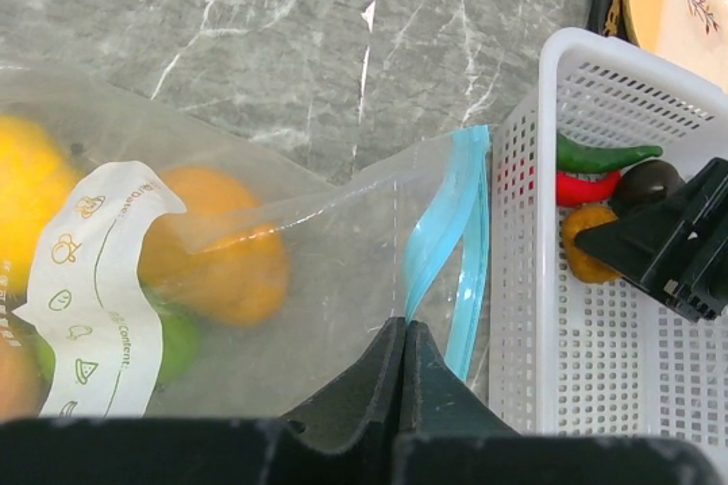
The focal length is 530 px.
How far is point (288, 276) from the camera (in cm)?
34.2
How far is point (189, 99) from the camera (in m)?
0.320
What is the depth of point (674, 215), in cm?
36.5
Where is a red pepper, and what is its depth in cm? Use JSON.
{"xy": [574, 191], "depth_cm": 43.9}
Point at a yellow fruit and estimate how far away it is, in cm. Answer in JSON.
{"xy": [232, 280], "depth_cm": 31.9}
